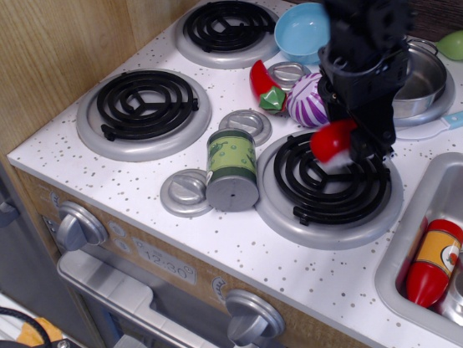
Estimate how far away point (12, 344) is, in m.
0.264
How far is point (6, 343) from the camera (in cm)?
26.4
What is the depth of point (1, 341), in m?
0.265
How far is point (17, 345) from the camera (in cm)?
26.3
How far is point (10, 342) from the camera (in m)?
0.265
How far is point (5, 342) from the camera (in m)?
0.265
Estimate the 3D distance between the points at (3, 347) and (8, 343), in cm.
0.3
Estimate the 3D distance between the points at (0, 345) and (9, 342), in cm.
0.4
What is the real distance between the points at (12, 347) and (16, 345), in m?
0.002
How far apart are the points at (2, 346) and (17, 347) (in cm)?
0.8
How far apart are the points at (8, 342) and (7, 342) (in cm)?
0.1
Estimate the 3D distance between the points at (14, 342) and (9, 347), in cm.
0.3
